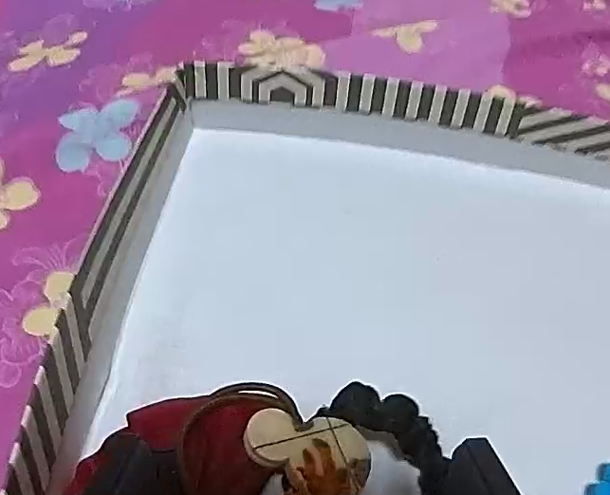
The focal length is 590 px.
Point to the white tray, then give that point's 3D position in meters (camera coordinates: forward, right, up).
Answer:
[495,258], at (0.221, 0.075, -0.003)

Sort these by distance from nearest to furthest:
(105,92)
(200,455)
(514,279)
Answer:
(200,455), (514,279), (105,92)

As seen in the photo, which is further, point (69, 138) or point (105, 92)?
point (105, 92)

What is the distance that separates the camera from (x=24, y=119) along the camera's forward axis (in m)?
0.272

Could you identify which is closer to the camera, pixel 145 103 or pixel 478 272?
pixel 478 272

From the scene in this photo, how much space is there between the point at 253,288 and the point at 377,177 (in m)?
0.077

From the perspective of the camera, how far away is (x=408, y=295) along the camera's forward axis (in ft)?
0.676

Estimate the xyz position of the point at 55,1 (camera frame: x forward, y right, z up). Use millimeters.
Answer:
(368, -176, 181)

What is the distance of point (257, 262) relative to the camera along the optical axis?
21.2 centimetres

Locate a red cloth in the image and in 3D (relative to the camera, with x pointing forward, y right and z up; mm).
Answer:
(212, 476), at (139, -24, -58)

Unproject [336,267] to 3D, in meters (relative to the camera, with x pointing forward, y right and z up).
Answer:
(0.212, 0.011, -0.007)

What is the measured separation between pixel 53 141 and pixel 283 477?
0.583ft

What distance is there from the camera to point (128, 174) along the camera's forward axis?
190mm

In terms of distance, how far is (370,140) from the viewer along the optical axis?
0.838ft

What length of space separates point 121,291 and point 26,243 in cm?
5.9

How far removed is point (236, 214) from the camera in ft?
0.745

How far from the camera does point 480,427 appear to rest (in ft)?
0.569

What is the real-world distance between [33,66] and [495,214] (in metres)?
0.265

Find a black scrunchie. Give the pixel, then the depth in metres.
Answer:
(400, 425), 0.156 metres

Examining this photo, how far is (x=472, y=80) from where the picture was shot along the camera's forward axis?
0.303 m
